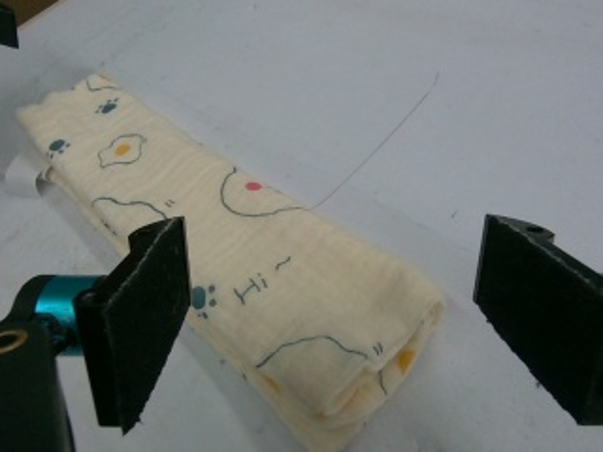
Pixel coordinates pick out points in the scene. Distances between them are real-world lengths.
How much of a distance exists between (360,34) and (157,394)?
248 mm

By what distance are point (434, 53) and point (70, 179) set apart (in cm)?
22.8

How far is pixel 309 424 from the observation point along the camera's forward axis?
0.456 feet

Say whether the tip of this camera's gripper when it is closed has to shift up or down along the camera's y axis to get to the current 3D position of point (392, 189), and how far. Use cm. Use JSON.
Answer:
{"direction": "up", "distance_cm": 2.6}

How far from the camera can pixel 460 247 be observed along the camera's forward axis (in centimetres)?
17.5

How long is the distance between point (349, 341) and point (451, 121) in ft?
0.46

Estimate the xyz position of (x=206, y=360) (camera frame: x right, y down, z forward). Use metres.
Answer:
(-0.040, 0.057, 0.172)

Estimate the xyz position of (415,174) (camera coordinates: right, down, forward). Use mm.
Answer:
(56, -25, 203)

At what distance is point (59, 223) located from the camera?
0.24 m

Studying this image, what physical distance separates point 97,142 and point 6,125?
0.16m

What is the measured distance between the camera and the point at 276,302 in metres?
0.15

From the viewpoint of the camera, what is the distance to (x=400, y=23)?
0.28 meters

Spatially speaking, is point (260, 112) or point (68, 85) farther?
point (68, 85)

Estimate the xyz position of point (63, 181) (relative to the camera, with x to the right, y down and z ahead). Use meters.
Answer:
(-0.153, -0.028, 0.256)

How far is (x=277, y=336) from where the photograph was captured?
0.14 meters

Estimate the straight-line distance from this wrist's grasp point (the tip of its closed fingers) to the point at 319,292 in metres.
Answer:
0.05

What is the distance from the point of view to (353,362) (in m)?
0.13

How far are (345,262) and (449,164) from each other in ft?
0.27

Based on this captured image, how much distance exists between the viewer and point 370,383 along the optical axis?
139 millimetres

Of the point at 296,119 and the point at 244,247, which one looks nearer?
the point at 244,247

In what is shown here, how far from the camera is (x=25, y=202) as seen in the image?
265 mm

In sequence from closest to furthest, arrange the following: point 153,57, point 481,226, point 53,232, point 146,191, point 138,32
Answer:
point 481,226, point 146,191, point 53,232, point 153,57, point 138,32

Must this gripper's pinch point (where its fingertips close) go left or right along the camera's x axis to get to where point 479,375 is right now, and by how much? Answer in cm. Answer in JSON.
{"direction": "right", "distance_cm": 5.8}

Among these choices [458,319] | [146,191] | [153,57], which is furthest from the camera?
[153,57]

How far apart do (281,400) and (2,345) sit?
101 millimetres

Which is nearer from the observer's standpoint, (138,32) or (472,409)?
(472,409)

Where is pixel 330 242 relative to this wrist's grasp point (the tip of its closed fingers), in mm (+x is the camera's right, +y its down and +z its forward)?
(6, -2, 54)
